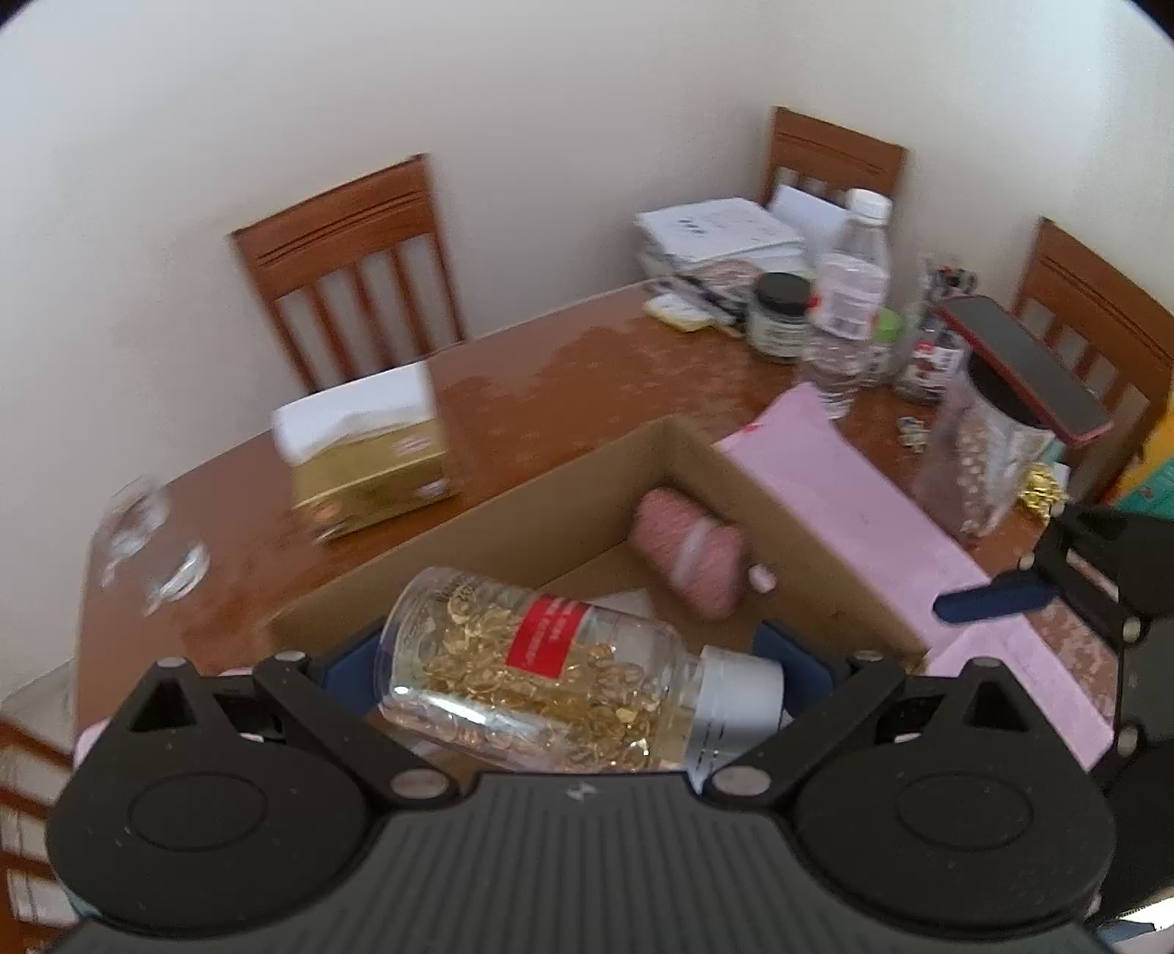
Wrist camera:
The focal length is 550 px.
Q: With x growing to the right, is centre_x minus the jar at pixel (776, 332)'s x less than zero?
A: yes
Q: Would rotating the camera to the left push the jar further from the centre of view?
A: yes
